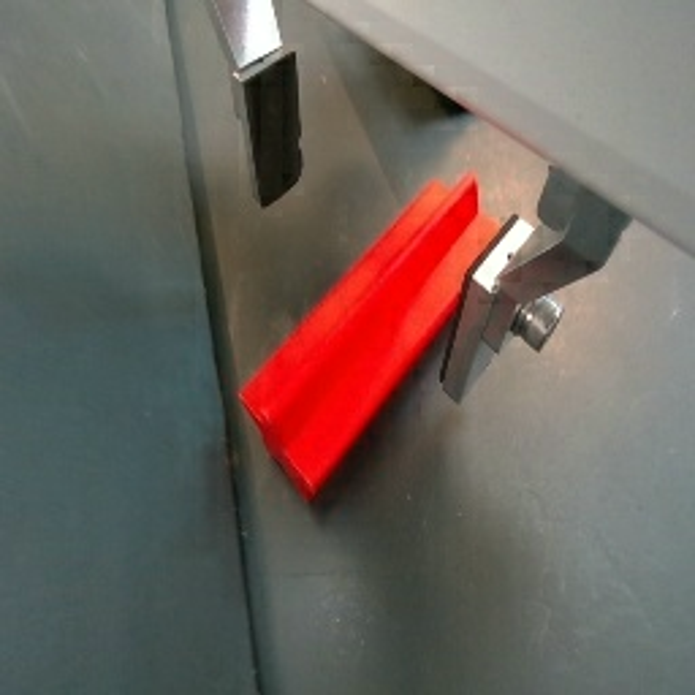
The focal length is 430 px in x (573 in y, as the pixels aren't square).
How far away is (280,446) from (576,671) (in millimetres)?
95

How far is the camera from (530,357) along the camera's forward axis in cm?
15.9

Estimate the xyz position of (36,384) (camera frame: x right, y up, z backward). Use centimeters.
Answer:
(-8.0, -0.7, -11.1)

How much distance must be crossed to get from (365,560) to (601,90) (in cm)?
11.1

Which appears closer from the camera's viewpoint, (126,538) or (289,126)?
(126,538)

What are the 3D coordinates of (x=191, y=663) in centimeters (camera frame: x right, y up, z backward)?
(-3.7, -5.8, -10.3)

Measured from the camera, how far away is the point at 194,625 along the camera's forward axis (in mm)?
108

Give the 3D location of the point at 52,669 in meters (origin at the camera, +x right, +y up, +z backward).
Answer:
(-0.059, -0.050, -0.086)

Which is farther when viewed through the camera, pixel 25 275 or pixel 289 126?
pixel 289 126

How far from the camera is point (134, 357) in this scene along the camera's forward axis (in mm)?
134

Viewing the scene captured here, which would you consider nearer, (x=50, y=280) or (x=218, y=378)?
(x=50, y=280)

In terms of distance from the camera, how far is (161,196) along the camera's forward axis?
18.1 centimetres

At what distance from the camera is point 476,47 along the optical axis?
6.9cm

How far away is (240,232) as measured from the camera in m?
0.199

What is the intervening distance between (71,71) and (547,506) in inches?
9.00

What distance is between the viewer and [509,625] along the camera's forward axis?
12.1 centimetres

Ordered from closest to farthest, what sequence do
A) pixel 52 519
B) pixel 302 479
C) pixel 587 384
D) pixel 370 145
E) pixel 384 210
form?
1. pixel 52 519
2. pixel 302 479
3. pixel 587 384
4. pixel 384 210
5. pixel 370 145

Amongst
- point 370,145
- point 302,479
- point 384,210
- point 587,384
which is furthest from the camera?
point 370,145

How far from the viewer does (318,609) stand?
127 mm

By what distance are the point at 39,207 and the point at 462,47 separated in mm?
137

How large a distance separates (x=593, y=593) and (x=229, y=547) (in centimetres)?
10.8

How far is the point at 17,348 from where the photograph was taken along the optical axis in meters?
0.112

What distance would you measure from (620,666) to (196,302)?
16.2 cm
